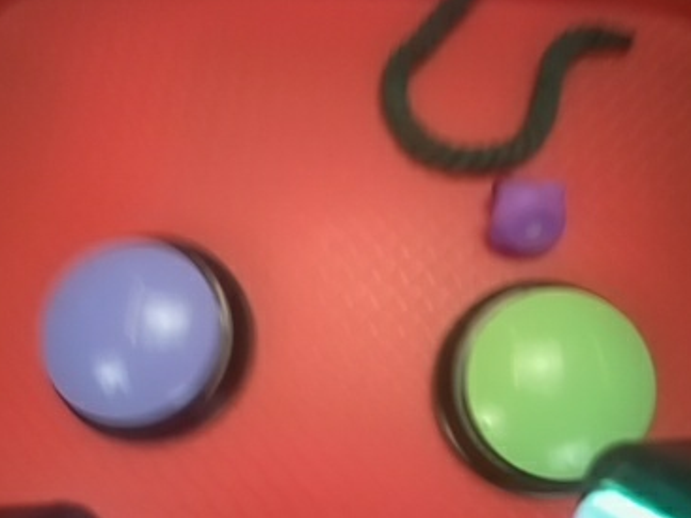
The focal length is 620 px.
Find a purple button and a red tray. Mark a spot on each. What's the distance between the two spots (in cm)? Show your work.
Purple button: at (136, 324), depth: about 23.6 cm
Red tray: at (112, 93), depth: about 28.6 cm
Gap across the image: about 11.2 cm
Depth gap = 28.6 - 23.6 = 5.0 cm
Distance = sqrt(gap across the image^2 + depth gap^2) = sqrt(11.2^2 + 5.0^2) = 12.3 cm
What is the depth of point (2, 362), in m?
0.262
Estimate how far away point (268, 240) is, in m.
0.273
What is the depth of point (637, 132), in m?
0.285
